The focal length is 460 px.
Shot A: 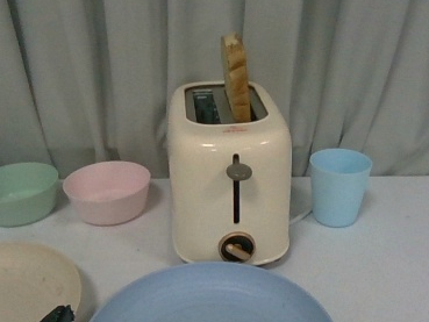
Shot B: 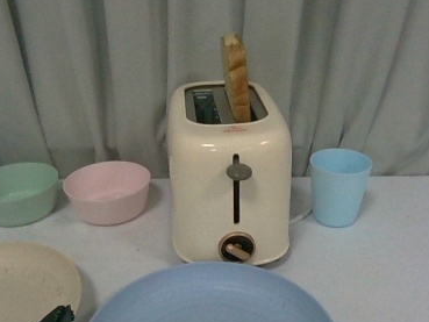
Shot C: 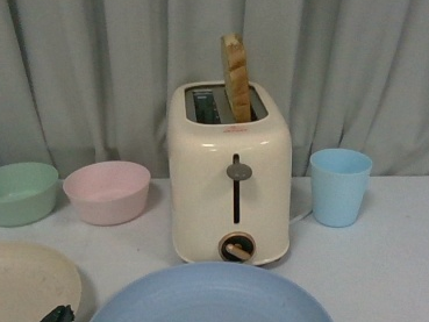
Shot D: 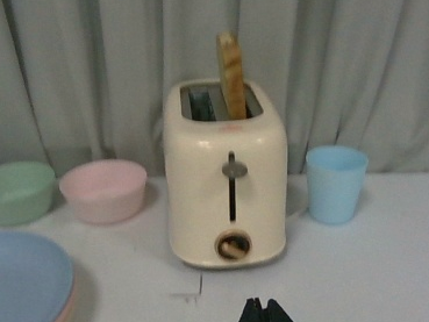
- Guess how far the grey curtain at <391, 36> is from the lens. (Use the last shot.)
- 60.7 cm.
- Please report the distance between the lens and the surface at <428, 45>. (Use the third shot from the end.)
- 61.7 cm.
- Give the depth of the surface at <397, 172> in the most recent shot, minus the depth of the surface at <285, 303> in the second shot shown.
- 27.2 cm.
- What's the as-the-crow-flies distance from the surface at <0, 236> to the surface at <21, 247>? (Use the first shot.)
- 8.3 cm.
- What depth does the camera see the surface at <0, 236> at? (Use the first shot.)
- 58.9 cm.
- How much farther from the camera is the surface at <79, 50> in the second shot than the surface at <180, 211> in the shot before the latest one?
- 11.9 cm.
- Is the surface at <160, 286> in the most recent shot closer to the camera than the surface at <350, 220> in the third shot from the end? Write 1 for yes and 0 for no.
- 1
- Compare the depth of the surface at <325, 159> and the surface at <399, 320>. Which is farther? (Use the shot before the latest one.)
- The surface at <325, 159>.
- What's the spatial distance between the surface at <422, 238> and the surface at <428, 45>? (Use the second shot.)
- 25.0 cm.
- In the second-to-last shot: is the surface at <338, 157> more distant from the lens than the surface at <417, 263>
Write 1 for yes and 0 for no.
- 1
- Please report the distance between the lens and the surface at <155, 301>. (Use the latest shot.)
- 46.6 cm.
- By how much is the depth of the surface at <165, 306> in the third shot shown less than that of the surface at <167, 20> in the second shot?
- 14.2 cm.
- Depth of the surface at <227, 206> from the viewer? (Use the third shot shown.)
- 47.1 cm.
